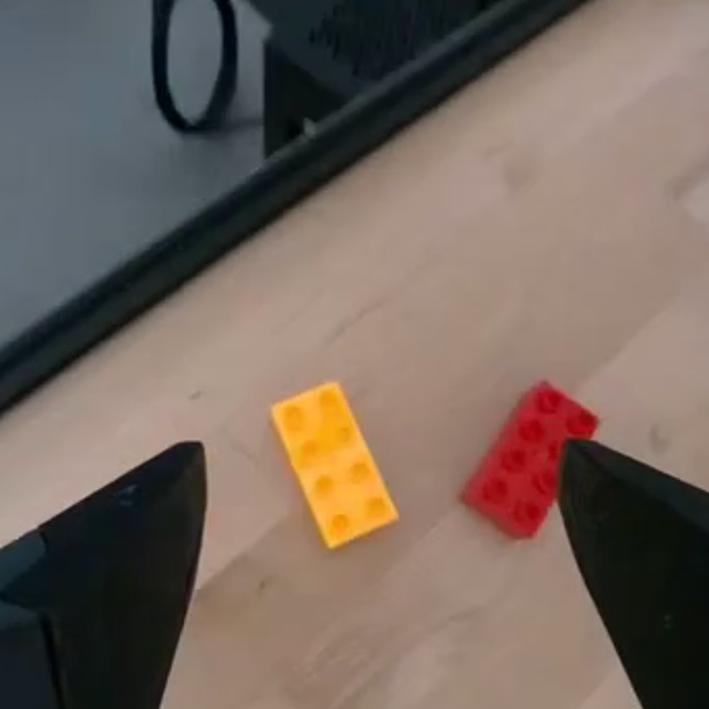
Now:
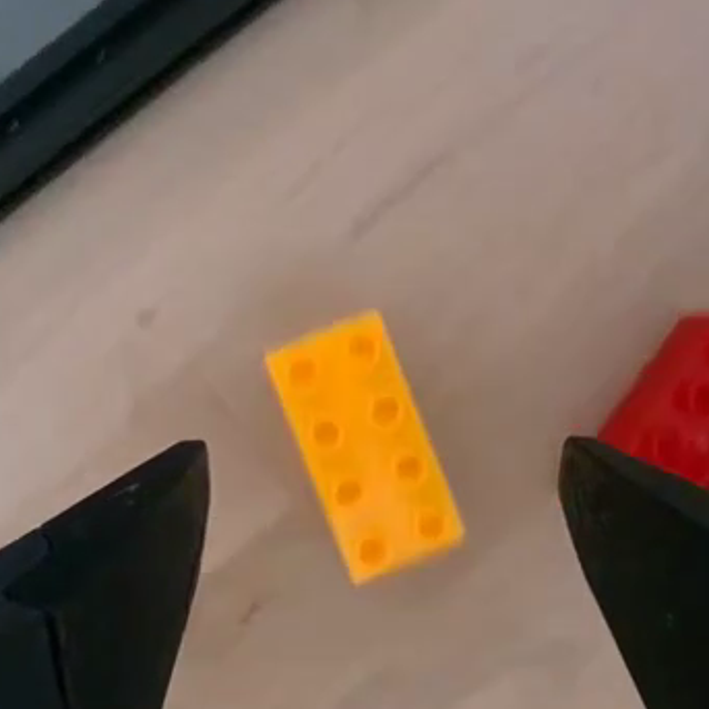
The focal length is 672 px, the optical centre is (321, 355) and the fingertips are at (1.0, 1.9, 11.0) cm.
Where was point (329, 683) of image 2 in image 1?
[316, 634]
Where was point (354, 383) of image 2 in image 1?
[323, 419]
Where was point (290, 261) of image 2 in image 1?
[284, 359]
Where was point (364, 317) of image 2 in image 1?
[329, 384]
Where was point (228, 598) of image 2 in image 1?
[246, 580]
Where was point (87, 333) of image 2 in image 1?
[158, 407]
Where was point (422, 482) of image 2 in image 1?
[369, 478]
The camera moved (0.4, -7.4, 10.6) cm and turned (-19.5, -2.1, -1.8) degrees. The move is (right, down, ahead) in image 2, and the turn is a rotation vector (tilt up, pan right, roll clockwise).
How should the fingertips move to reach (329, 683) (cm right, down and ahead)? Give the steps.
Same point in image 1: (316, 634)
Lens distortion: small
Corrected for the turn = (316, 634) rotated by (19.5, 2.1, 1.8) degrees = (336, 391)
Parallax in y = 391 - 683 = -292 px
Pixels from centre = 391 - 355 = 36 px
Depth = (focal length · move down - pixels from centre · move ahead) / parallax = (672 · (-7.4) - 36 · 10.6) / (-292) = (-4972.8 - 381.6) / (-292) = -5354.4 / (-292) = 18.3 cm
Right of the camera = (x - centre x) · depth / focal length = (329 - 321) · 18.3 / 672 = 0.2 cm
Down from the camera = (y - centre y) · depth / focal length = (683 - 355) · 18.3 / 672 = 8.9 cm
From the fingertips = (right, down, depth) - fingertips = (0.2, 8.9, 18.3) - (1.0, 1.9, 11.0) = (-0.8, 7.0, 7.3) cm
Would closing now pinch that exact spot? no
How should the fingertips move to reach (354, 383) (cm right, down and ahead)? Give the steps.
Same point in image 1: (323, 419)
Lens distortion: small
Corrected for the turn = (323, 419) rotated by (19.5, 2.1, 1.8) degrees = (350, 187)
Parallax in y = 187 - 383 = -196 px
Pixels from centre = 187 - 355 = -168 px
Depth = (focal length · move down - pixels from centre · move ahead) / parallax = (672 · (-7.4) - (-168) · 10.6) / (-196) = (-4972.8 - (-1780.8)) / (-196) = -3192 / (-196) = 16.3 cm
Right of the camera = (x - centre x) · depth / focal length = (354 - 321) · 16.3 / 672 = 0.8 cm
Down from the camera = (y - centre y) · depth / focal length = (383 - 355) · 16.3 / 672 = 0.7 cm
From the fingertips = (right, down, depth) - fingertips = (0.8, 0.7, 16.3) - (1.0, 1.9, 11.0) = (-0.2, -1.2, 5.3) cm
Would closing now pinch that exact spot? no
